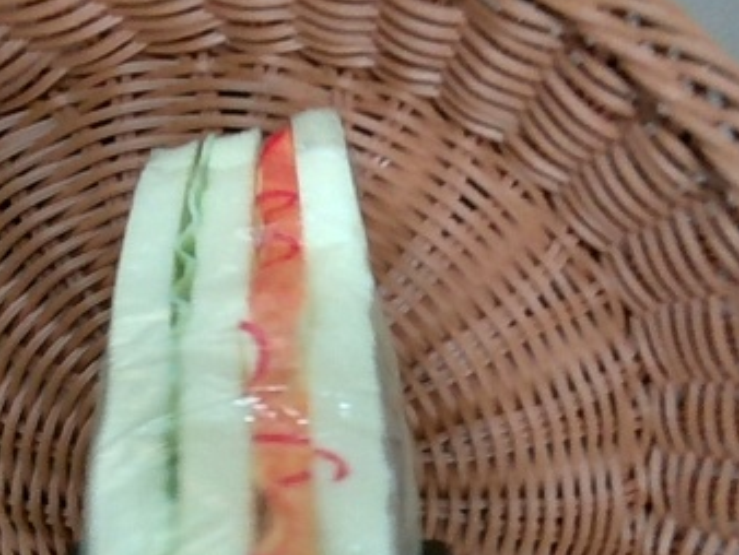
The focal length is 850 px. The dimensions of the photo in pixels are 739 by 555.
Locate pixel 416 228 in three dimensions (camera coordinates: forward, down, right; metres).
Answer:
(0.211, -0.012, 0.011)

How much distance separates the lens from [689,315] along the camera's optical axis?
7.86 inches

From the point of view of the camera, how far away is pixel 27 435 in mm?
218

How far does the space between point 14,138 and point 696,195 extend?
0.526 feet

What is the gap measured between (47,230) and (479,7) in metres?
0.12

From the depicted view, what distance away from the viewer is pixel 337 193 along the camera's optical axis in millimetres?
174

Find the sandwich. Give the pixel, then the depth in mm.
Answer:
(250, 405), 145 mm

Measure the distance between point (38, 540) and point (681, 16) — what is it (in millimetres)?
198

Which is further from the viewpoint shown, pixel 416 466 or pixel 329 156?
pixel 416 466

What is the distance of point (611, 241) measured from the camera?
209 mm

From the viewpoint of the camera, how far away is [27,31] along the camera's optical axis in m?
0.19

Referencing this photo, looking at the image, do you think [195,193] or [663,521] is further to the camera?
[663,521]

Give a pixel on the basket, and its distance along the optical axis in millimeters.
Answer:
[611, 208], 200 millimeters

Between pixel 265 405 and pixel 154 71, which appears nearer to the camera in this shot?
pixel 265 405

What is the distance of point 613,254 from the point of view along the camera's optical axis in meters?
0.21

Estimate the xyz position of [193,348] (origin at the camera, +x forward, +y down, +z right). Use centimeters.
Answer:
(15.2, 1.3, -3.2)

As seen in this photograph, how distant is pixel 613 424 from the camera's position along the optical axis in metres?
0.22

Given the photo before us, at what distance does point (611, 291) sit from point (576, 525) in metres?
0.06

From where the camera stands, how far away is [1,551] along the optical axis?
0.22 meters
